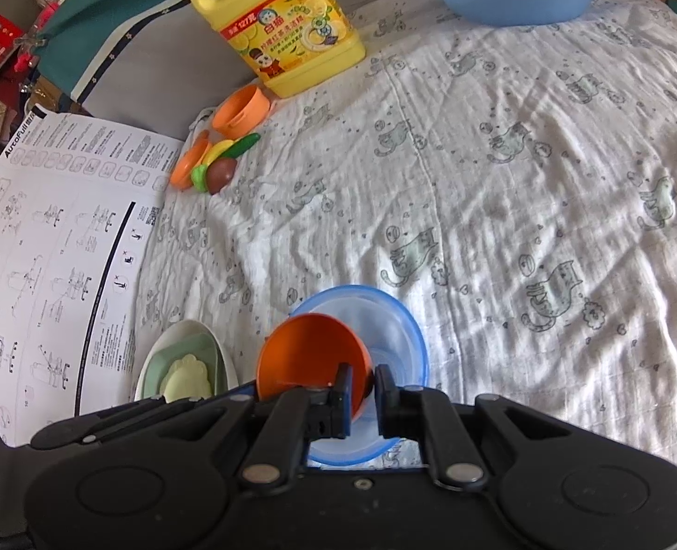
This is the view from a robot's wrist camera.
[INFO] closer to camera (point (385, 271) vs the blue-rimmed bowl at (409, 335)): The blue-rimmed bowl at (409, 335)
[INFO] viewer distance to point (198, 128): 23.0 in
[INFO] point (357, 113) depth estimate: 13.7 in
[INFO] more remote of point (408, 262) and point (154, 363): Point (154, 363)
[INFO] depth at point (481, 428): 3.0 in
